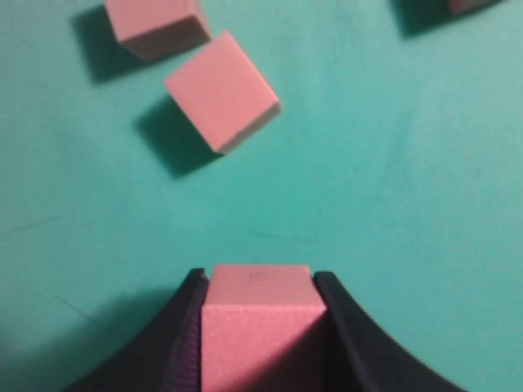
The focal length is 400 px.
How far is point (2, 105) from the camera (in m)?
0.178
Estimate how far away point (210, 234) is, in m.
0.175
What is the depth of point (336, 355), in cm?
8.1
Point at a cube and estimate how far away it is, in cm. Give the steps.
Position in the image: (221, 90)
Opposite edges: (190, 119), (256, 69)
Apparent span = sqrt((256 - 190)^2 + (119 - 69)^2) = 83 px
True span: about 2.9 cm
Distance from the camera = focal length * true span / apparent span = 400 * 2.9 / 83 = 14.0 cm
